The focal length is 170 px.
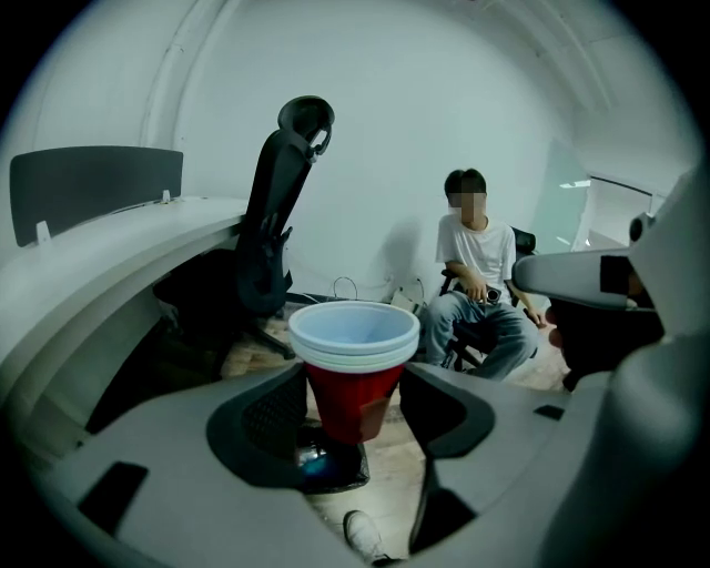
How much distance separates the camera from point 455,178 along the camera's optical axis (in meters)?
0.670

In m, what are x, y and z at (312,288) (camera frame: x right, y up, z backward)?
(-0.327, -0.050, -1.259)

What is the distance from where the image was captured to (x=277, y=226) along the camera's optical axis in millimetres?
724

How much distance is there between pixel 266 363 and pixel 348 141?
134.4 cm

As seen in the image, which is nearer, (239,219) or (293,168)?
(239,219)

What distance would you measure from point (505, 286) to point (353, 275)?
0.994m

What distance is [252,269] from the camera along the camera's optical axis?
0.531m

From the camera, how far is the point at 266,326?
1.028m

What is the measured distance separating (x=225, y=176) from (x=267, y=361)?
3.577ft

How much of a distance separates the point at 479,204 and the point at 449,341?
0.717 m

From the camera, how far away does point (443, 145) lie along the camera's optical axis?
88.0 cm

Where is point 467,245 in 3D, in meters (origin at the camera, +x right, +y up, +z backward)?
(0.591, 0.193, -0.775)

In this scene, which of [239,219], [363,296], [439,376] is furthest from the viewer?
[363,296]

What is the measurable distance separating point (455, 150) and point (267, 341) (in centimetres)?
173.1

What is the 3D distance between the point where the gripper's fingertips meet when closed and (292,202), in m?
0.809

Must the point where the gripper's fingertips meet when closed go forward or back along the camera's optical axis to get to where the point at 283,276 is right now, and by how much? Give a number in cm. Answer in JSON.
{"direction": "forward", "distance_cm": 57.5}

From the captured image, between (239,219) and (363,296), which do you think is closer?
(239,219)

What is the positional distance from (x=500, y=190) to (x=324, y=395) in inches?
72.44

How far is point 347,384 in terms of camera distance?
70mm

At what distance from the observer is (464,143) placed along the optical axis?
2.870 ft

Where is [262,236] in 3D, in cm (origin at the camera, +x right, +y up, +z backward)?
(-34.7, 17.2, -57.2)

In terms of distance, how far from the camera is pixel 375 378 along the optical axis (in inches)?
2.80

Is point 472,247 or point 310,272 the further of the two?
point 310,272

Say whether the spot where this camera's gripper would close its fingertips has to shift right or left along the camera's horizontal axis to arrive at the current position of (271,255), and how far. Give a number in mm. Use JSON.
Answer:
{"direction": "left", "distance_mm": 337}

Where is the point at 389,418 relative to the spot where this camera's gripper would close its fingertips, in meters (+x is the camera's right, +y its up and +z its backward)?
(0.162, -0.612, -0.567)

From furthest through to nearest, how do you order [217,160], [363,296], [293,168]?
[363,296], [217,160], [293,168]

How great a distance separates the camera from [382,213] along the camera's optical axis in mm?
1070
